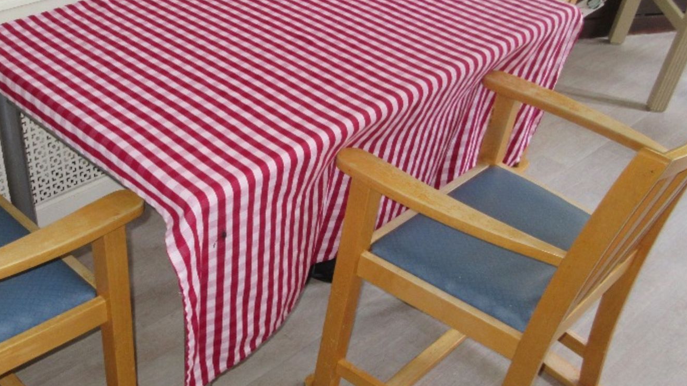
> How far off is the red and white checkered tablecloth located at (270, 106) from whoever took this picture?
About 2.10 m.
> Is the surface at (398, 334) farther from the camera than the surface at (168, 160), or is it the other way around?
The surface at (398, 334).
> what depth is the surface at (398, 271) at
About 2.26 m.
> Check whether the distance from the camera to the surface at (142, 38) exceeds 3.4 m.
No.
